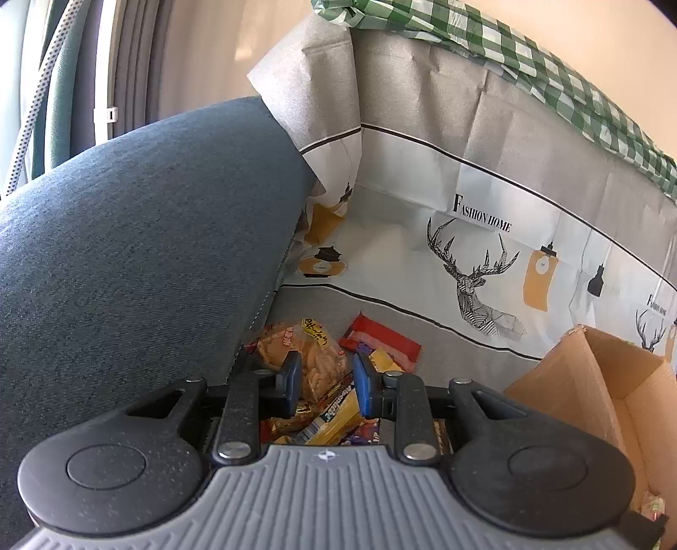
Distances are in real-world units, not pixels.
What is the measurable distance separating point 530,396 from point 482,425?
0.288 metres

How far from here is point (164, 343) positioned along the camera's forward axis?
0.121 m

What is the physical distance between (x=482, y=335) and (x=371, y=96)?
370 mm

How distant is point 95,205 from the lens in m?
0.123

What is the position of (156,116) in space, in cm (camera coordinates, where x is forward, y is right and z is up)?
(64.1, -44.7, 42.9)

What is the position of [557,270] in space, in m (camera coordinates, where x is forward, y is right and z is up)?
(0.478, 0.430, 0.024)

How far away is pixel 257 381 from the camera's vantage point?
9.3 cm

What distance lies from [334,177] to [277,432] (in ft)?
0.915

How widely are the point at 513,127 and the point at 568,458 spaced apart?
52.3 cm

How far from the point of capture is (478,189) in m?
0.453

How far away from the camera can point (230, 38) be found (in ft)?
1.710

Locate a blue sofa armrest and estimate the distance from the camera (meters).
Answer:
(126, 253), 0.121 meters

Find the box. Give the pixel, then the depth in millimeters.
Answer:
(583,393), 200 millimeters

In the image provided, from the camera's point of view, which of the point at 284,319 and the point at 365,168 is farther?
the point at 365,168

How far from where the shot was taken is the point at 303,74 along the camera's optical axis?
331mm

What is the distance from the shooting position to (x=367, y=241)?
17.76 inches

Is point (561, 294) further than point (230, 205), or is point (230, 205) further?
point (561, 294)

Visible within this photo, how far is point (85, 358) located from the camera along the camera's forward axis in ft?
0.281

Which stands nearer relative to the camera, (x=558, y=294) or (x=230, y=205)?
(x=230, y=205)
